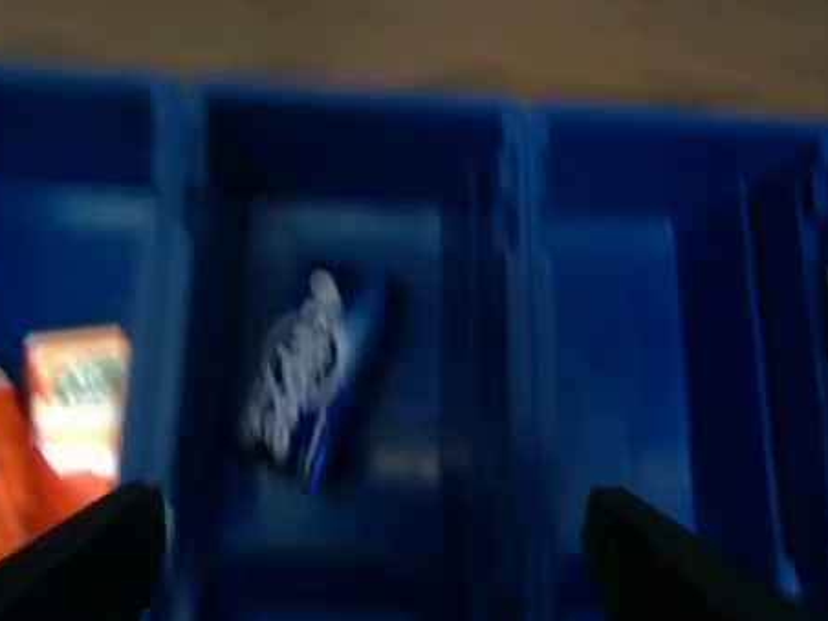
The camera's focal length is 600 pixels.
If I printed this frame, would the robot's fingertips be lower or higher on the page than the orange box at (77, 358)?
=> lower
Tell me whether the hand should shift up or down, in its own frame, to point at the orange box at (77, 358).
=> down
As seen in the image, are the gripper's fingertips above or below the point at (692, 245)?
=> below
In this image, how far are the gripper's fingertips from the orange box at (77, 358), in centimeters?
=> 14.1 centimetres
